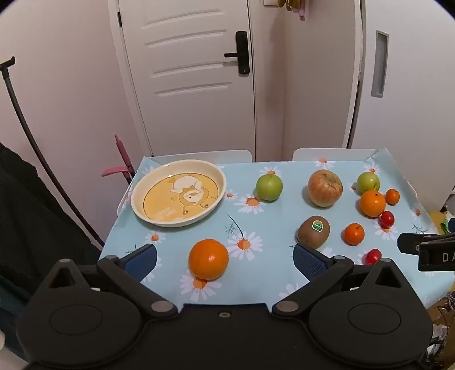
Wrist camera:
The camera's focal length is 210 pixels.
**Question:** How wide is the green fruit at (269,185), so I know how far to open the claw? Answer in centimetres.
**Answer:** The green fruit at (269,185): about 5.2 centimetres.

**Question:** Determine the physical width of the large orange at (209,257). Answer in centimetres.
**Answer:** My estimate is 5.8 centimetres.

